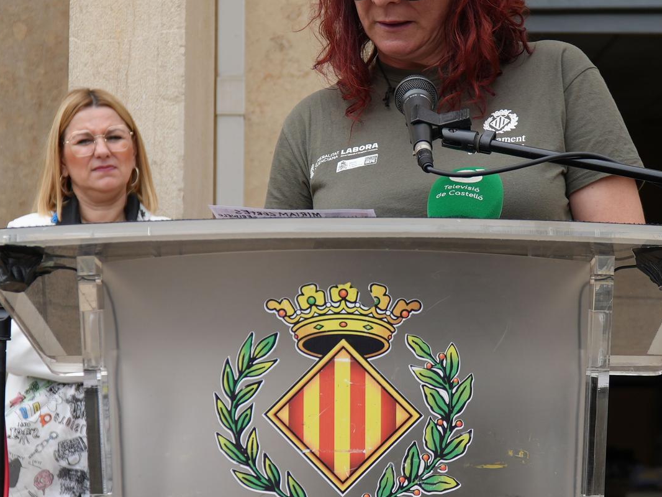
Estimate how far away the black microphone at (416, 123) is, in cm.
163.1
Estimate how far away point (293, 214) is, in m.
1.384
